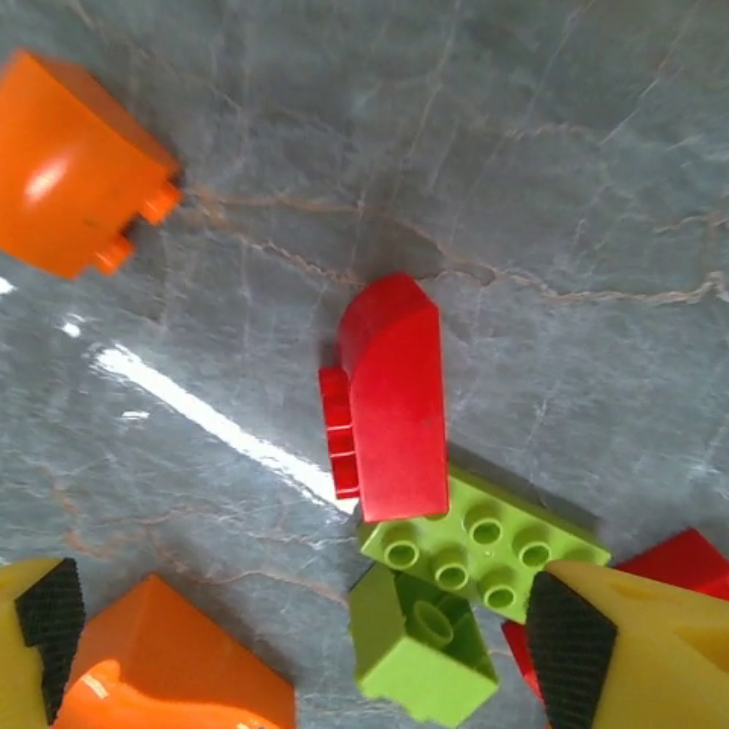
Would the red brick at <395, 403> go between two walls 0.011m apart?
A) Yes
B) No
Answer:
B
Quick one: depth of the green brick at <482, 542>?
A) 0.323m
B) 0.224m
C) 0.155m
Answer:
C
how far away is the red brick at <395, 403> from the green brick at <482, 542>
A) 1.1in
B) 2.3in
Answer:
B
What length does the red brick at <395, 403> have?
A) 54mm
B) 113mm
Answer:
A
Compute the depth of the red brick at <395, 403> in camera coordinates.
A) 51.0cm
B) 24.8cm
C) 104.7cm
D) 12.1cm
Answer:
D
